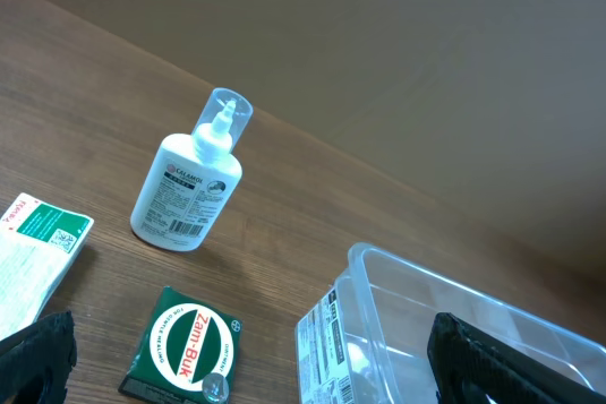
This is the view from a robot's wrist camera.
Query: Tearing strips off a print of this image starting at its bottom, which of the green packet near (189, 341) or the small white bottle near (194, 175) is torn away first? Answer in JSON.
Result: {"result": "the green packet"}
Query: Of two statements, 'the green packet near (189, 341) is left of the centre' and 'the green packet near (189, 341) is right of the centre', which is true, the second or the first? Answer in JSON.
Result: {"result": "the first"}
